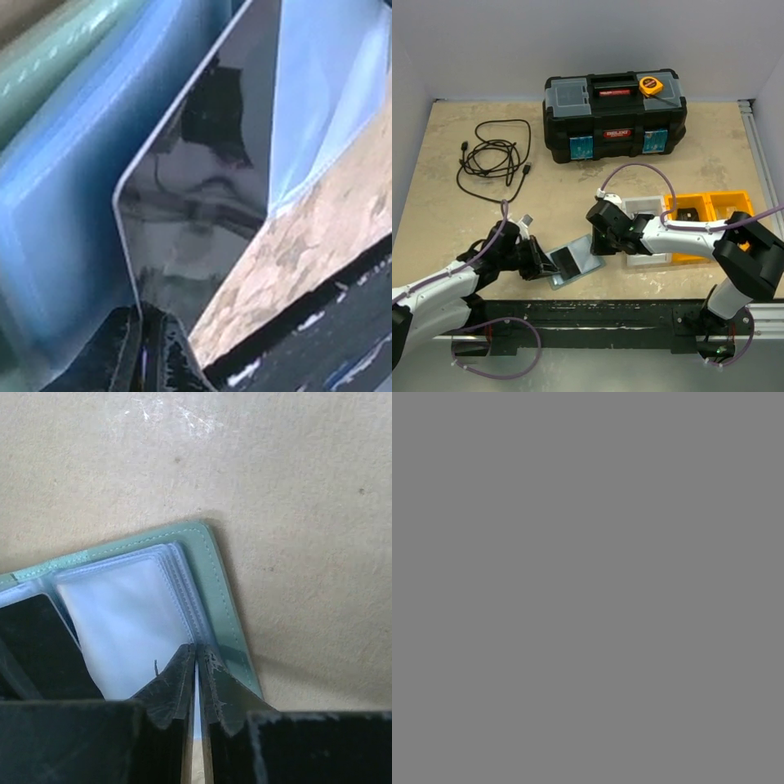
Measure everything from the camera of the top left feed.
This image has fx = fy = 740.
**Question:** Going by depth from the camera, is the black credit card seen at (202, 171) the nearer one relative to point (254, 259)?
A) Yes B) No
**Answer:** A

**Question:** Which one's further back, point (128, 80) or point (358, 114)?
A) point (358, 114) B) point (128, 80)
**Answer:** A

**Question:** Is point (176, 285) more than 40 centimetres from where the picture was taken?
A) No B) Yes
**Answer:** A

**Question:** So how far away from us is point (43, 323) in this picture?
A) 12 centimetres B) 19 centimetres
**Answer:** A

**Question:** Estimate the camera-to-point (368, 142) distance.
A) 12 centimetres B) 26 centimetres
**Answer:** B

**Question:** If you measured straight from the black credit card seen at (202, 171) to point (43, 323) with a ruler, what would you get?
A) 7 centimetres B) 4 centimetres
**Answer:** B

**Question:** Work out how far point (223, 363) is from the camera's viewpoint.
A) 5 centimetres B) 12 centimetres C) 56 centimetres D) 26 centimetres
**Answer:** D

